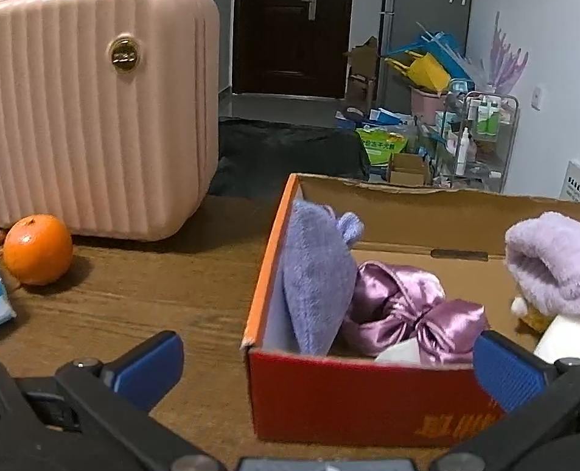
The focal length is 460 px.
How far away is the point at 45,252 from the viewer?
1.079 feet

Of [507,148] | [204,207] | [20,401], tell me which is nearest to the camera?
[20,401]

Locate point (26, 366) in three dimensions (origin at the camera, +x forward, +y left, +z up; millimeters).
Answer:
(265, 182, -89)

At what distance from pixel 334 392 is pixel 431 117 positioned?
231.6cm

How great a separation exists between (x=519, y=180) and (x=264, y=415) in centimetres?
178.0

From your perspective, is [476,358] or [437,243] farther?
[437,243]

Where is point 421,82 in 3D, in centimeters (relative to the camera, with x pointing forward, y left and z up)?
(234.8, -71.8, 84.8)

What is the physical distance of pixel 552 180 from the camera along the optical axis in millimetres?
1397

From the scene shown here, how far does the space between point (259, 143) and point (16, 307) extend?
0.92 meters

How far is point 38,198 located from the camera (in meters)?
0.38

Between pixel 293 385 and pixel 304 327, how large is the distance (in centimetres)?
4.0

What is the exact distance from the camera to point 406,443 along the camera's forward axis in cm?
22.2

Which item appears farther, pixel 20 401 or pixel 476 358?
pixel 476 358

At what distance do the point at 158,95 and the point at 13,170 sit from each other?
170 millimetres

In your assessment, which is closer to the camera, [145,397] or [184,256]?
[145,397]

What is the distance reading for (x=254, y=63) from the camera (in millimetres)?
4442

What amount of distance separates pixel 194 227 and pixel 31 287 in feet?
0.56

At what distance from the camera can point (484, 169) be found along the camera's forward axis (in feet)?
6.08

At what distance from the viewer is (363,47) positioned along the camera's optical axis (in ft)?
13.04

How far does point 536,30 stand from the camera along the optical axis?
150.1 cm

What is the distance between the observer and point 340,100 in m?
4.53

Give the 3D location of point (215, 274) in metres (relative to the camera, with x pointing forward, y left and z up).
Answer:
(0.376, 0.062, -0.033)

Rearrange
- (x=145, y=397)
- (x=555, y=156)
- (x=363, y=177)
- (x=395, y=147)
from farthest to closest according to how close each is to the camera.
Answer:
(x=395, y=147)
(x=555, y=156)
(x=363, y=177)
(x=145, y=397)
